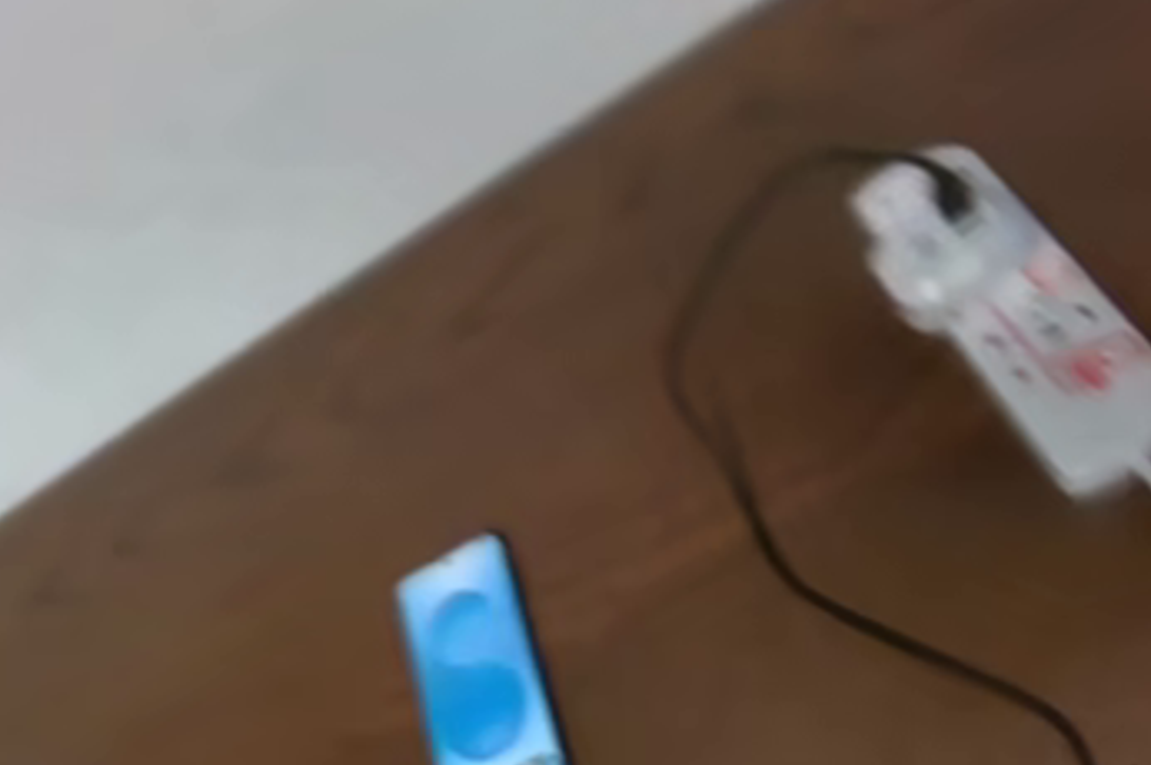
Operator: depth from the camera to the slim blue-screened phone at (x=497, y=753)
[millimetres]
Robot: 572 mm
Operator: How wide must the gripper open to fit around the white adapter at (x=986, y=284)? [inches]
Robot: 2.7 in
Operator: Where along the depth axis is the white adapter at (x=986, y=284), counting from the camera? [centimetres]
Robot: 50.7 cm
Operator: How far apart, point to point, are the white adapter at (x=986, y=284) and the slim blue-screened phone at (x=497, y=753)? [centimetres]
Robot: 33.6 cm
